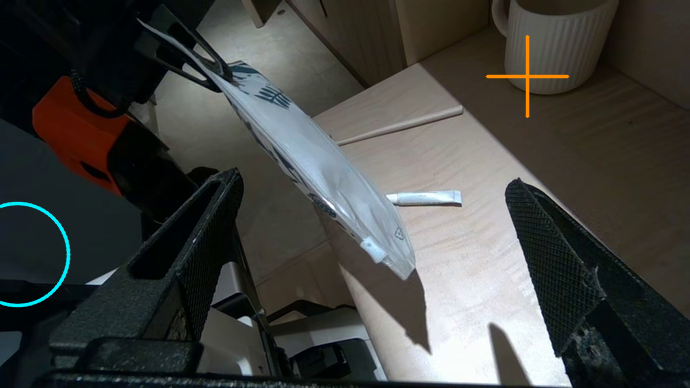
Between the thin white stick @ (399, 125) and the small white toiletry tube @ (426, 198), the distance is 110 millimetres.
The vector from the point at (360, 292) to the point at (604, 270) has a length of 274 millimetres.
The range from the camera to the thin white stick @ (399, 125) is 420 millimetres.
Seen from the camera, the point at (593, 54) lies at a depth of 351 millimetres.
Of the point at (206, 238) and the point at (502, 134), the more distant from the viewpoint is the point at (502, 134).
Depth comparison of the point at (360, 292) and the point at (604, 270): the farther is the point at (360, 292).
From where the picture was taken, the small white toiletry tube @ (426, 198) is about 355 millimetres away.
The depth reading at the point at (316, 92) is 1695 millimetres.
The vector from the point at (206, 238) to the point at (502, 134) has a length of 363 millimetres.
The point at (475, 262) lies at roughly 315 millimetres from the camera.
